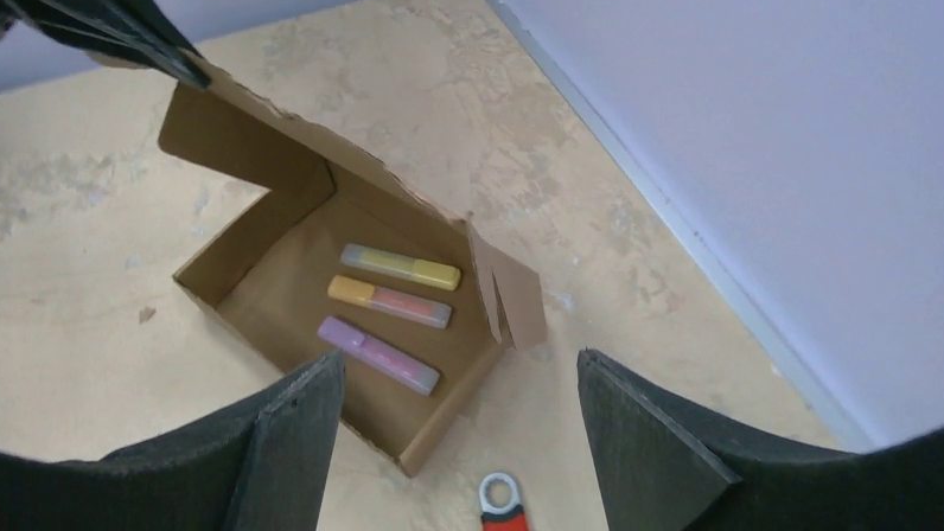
Question: Nudging the purple highlighter seen at <338, 332> sideways with fingers on its left side in the camera's view: away from the gripper or toward the gripper?
Answer: toward the gripper

Question: If the gripper moved a little to the left in this view, would it get closer to the purple highlighter seen at <338, 332>?
Answer: yes

